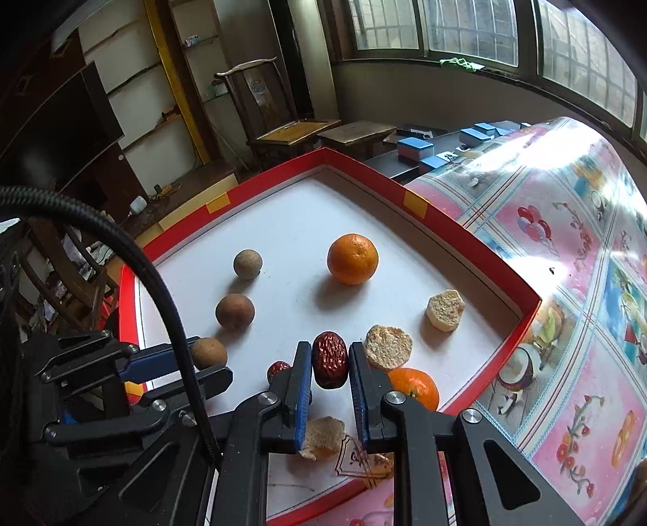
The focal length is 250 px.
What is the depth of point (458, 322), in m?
0.135
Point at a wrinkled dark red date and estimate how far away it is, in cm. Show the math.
Position in the image: (328, 347)
Edge pixels: (328, 331), (331, 388)
Size in pixels = sqrt((331 - 328)^2 + (388 - 331)^2) = 57 px
Actual size: about 2.8 cm
Depth = focal length * actual size / size in pixels = 250 * 2.8 / 57 = 12.3 cm
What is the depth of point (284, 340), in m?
0.157
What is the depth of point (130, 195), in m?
1.309
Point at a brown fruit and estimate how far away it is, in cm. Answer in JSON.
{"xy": [234, 311], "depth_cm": 15.1}
